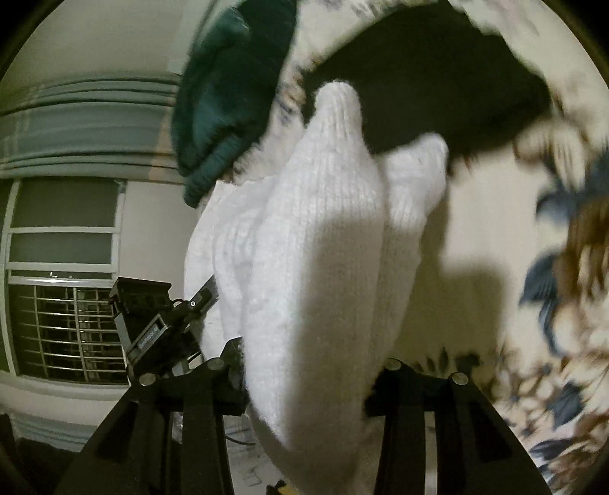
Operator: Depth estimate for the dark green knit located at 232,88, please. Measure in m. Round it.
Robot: 0.46 metres
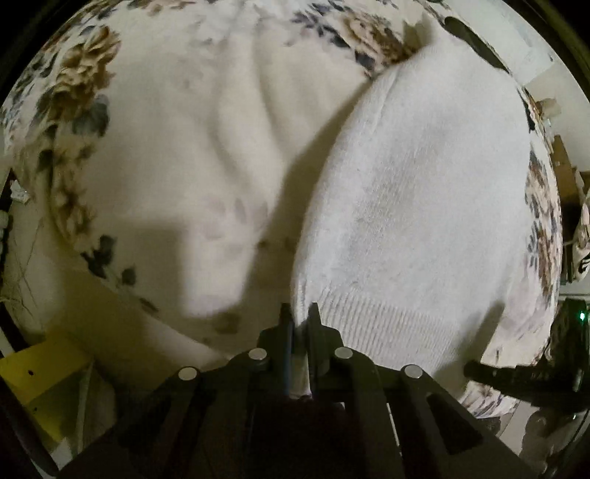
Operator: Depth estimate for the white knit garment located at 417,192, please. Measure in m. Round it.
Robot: 0.13 metres
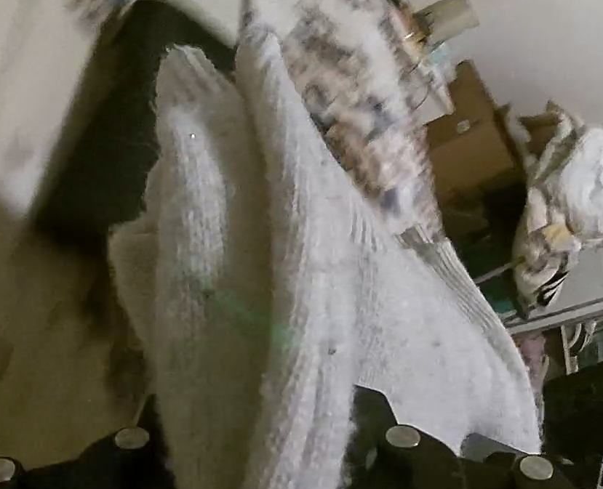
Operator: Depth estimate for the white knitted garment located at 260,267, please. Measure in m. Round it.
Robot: 0.10 metres
